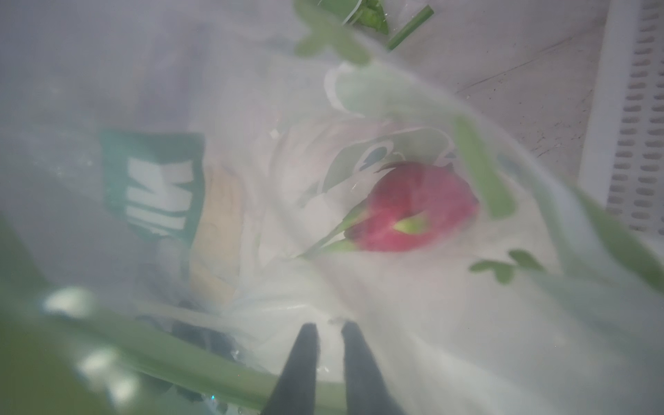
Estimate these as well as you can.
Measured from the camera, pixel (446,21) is 0.290 m away.
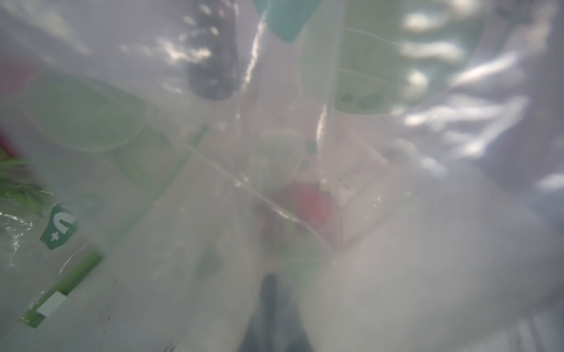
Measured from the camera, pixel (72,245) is 0.177 m away.
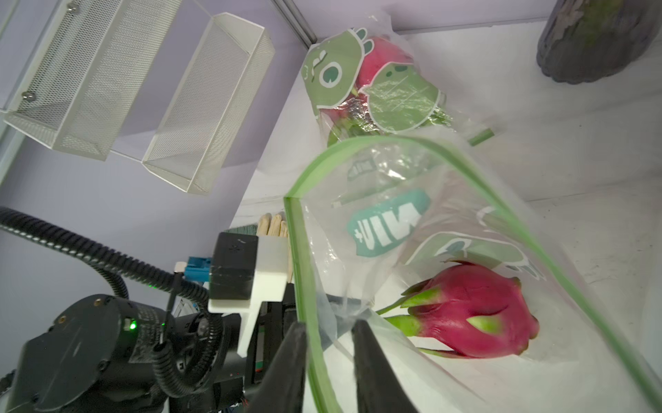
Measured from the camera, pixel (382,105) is 0.381 m away.
